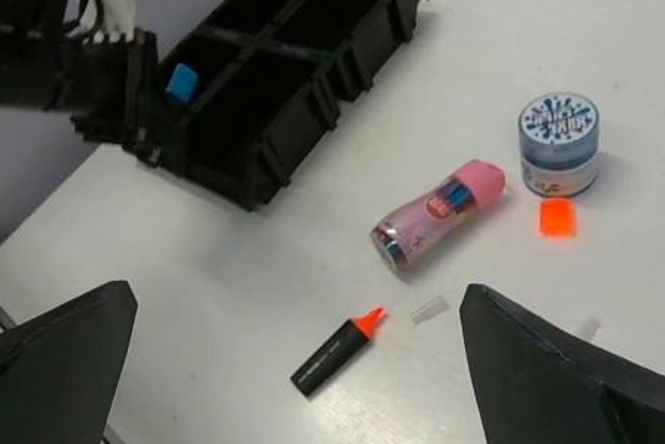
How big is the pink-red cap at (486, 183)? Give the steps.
Physical size ≈ 4.1 cm
Endpoints: (469, 162), (497, 197)
Apparent size = √((497 - 469)² + (197 - 162)²) = 45 px
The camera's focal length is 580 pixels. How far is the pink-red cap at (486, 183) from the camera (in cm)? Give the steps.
Distance = focal length × physical size / apparent size = 580 × 4.1 / 45 = 52.8 cm
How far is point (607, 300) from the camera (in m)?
0.449
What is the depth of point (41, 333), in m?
0.104
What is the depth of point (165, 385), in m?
0.543
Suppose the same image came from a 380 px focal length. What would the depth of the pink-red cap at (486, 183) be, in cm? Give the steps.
Distance = focal length × physical size / apparent size = 380 × 4.1 / 45 = 34.6 cm
